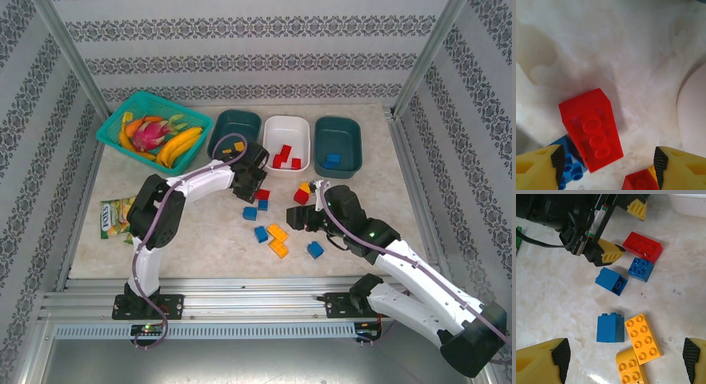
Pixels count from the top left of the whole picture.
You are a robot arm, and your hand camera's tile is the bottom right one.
Prompt: How far should you strafe to line up with the blue lego at (x=610, y=327) (cm)?
Response: Maybe 2.3 cm left.

Prompt: How much reach is still needed along the approach axis to get level with the blue lego at (x=610, y=327) (cm)?
Response: Approx. 12.7 cm.

